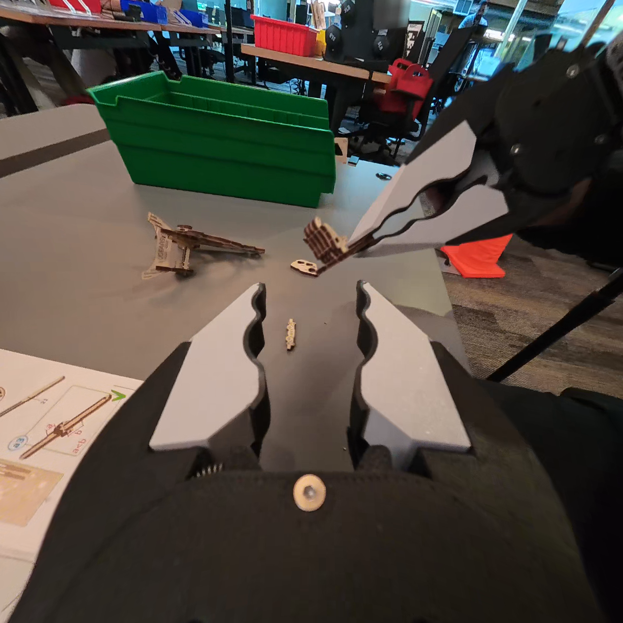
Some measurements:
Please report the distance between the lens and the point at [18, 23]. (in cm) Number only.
143.6
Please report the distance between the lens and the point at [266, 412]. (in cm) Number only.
7.8
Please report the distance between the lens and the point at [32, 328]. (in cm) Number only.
19.6
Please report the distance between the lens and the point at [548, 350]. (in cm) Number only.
124.8
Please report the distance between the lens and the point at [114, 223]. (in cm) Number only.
30.0
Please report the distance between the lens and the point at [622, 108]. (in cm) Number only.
14.1
